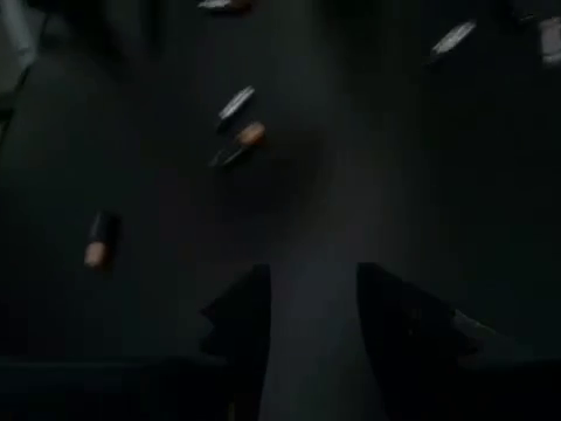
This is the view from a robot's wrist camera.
nearer of the point at x=264, y=29 and the point at x=387, y=233: the point at x=387, y=233
nearer of the point at x=40, y=305 and the point at x=21, y=98: the point at x=40, y=305
nearer of the point at x=369, y=386 and the point at x=134, y=195: the point at x=369, y=386
the point at x=420, y=216 camera range: 27 cm
true distance the point at x=420, y=216 to the point at x=369, y=386: 12 cm
